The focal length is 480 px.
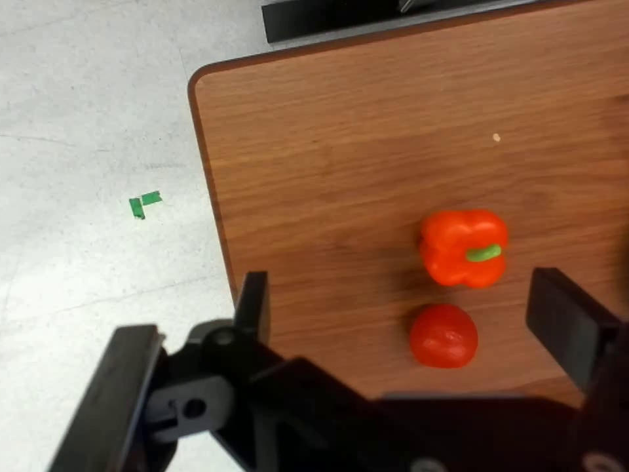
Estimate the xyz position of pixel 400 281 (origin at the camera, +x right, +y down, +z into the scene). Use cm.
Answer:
(5.9, 3.1, 33.1)

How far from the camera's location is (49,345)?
109.6 cm

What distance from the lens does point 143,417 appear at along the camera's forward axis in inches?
3.65

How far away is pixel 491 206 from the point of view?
321 millimetres

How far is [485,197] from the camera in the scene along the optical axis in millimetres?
319

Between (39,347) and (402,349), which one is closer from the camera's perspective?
(402,349)

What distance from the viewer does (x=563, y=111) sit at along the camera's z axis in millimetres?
308

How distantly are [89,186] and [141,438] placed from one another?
3.451ft

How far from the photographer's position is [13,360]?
3.619 feet

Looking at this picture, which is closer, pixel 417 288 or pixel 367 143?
pixel 367 143

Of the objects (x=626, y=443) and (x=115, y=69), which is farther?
(x=115, y=69)

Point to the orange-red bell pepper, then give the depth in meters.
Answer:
(461, 244), 0.262 meters

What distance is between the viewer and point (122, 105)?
3.254 ft

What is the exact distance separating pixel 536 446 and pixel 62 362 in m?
1.22

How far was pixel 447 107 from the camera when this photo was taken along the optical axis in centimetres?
30.7

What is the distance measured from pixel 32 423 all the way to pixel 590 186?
1.28 m

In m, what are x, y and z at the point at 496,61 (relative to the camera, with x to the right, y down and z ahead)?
(0.114, -0.109, 0.302)

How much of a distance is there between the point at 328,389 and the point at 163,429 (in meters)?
0.04
